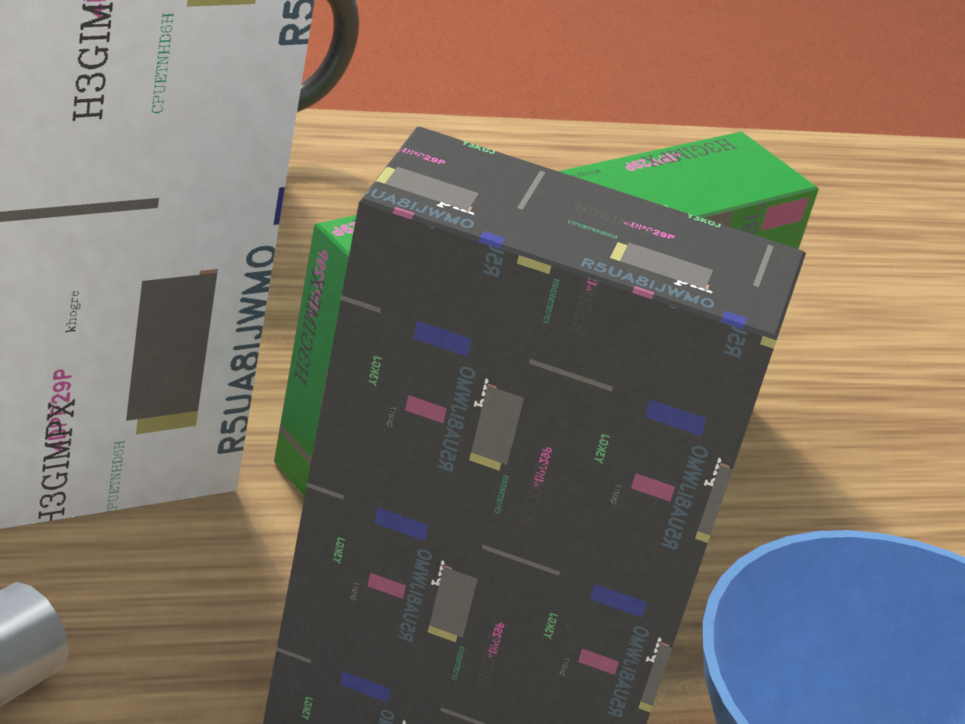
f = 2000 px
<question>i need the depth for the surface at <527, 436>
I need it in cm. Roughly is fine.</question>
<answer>45 cm from the camera.</answer>
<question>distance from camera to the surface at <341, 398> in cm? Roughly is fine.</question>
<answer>Maybe 46 cm.</answer>
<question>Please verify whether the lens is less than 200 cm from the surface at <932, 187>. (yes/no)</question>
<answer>yes</answer>
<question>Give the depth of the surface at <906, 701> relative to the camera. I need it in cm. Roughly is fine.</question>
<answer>59 cm from the camera.</answer>
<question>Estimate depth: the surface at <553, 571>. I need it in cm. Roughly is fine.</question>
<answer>Somewhere near 47 cm.</answer>
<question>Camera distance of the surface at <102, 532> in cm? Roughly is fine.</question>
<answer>It's about 59 cm away.</answer>
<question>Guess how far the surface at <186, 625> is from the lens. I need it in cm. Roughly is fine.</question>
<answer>It's about 57 cm away.</answer>
